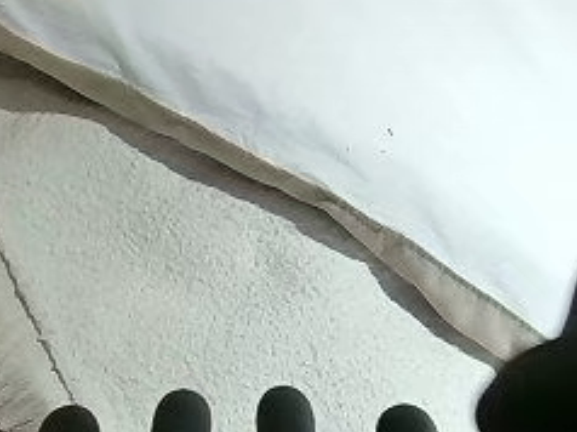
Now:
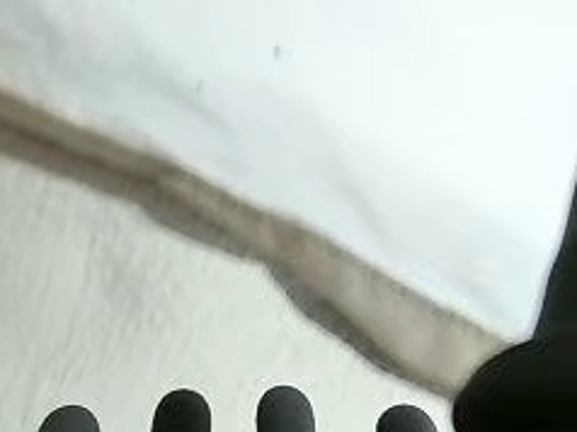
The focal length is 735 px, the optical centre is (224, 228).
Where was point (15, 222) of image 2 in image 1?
[212, 223]
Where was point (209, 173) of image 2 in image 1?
[343, 201]
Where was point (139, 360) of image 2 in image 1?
[296, 315]
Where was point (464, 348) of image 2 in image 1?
[491, 323]
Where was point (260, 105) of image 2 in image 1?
[378, 161]
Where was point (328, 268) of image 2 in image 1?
[416, 265]
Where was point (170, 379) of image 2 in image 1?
[315, 329]
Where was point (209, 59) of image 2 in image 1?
[348, 130]
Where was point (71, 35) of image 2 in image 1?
[263, 107]
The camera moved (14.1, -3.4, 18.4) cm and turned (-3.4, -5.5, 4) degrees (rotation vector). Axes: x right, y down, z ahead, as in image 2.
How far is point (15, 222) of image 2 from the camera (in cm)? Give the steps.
Same point in image 1: (212, 223)
Lens distortion: small
With the camera's turn undone = (212, 223) rotated by (3.4, 5.5, -4) degrees = (281, 178)
Parallax in x = 281 − 15 = 266 px
Pixels from centre = 281 − 224 = 57 px
Depth = (focal length × move right − pixels from centre × move ahead) ÷ parallax = (735 × 14.1 − 57 × 18.4) ÷ 266 = (10363.5 − 1048.8) ÷ 266 = 9314.7 ÷ 266 = 35.0 cm
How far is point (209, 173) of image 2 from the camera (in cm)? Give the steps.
Same point in image 1: (343, 201)
Lens distortion: small
With the camera's turn undone = (343, 201) rotated by (3.4, 5.5, -4) degrees = (414, 145)
Parallax in x = 414 − 209 = 205 px
Pixels from centre = 414 − 224 = 190 px
Depth = (focal length × move right − pixels from centre × move ahead) ÷ parallax = (735 × 14.1 − 190 × 18.4) ÷ 205 = (10363.5 − 3496) ÷ 205 = 6867.5 ÷ 205 = 33.5 cm
